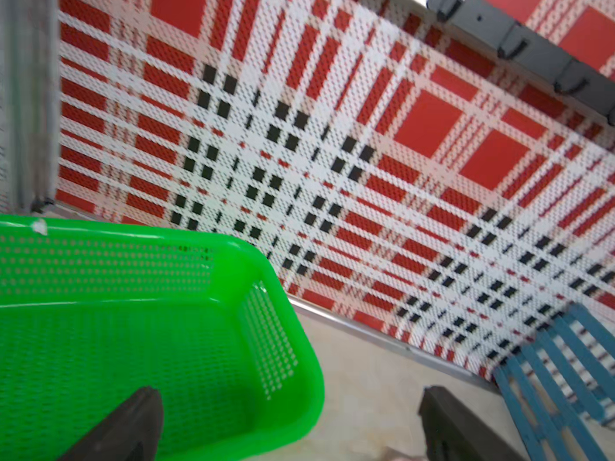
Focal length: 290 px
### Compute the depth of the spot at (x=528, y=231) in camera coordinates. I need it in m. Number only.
0.509

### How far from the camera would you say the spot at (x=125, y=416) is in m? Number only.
0.077

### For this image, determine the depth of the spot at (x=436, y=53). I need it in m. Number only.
0.392

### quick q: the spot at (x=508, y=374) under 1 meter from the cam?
yes

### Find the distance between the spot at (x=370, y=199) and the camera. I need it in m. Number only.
0.490

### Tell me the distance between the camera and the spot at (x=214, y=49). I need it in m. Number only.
0.391

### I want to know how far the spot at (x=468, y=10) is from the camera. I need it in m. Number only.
0.340

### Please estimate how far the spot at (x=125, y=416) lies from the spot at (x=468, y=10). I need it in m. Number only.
0.441

